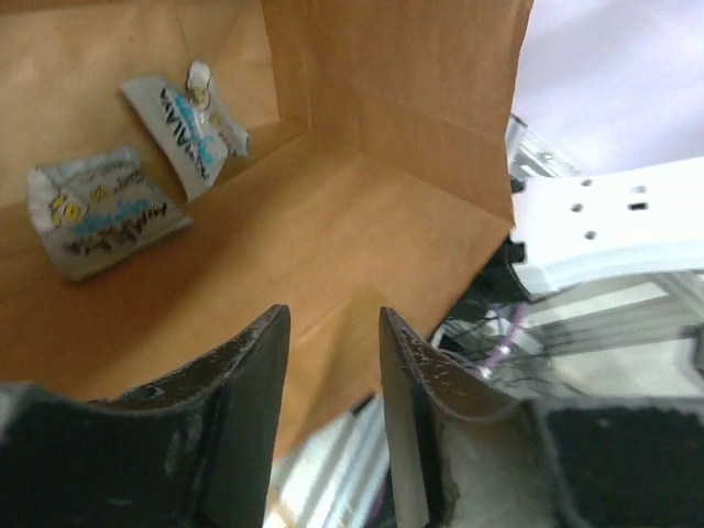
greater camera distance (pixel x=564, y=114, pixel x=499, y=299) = Pixel x=564, y=114
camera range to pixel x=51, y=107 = 29.5 centimetres
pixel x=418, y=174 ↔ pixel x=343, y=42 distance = 10.7 centimetres
